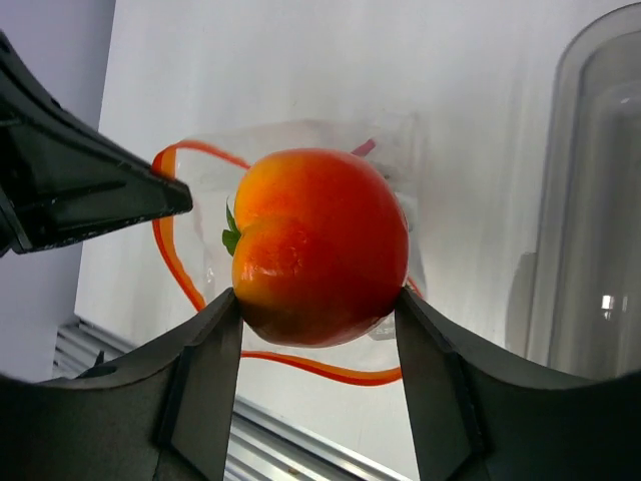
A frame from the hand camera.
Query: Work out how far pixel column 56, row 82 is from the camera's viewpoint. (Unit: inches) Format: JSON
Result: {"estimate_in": 28.0}
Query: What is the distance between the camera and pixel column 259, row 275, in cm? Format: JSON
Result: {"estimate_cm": 11.8}
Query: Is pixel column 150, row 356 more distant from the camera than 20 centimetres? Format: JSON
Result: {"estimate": false}
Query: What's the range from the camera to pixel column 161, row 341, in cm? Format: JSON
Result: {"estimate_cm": 9.2}
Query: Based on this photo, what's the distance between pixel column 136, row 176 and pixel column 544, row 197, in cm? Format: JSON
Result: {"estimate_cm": 26.0}
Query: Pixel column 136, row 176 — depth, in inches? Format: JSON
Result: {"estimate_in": 8.2}
